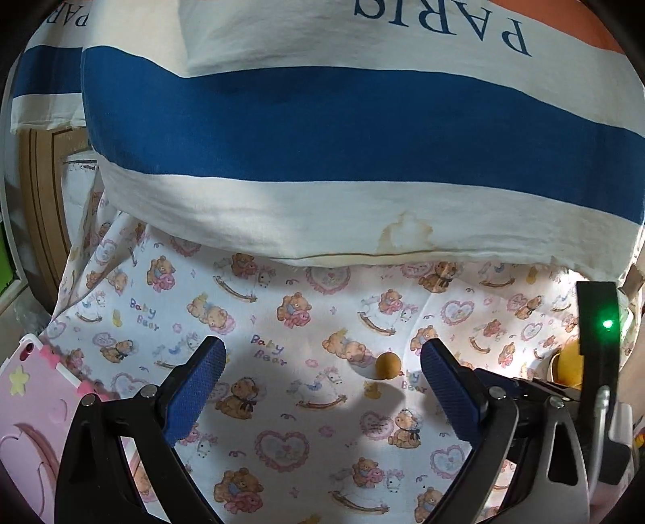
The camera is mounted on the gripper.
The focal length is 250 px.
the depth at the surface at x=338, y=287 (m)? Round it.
I'd estimate 0.21m.

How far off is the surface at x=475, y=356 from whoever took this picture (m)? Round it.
The surface at x=475, y=356 sits about 0.23m away.

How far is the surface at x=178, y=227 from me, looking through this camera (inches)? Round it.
Roughly 4in.

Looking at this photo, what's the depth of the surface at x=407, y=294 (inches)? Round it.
It's about 8in away.

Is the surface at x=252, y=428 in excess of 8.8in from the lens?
no

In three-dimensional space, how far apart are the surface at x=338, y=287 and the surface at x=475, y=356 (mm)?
Best guess: 183mm.

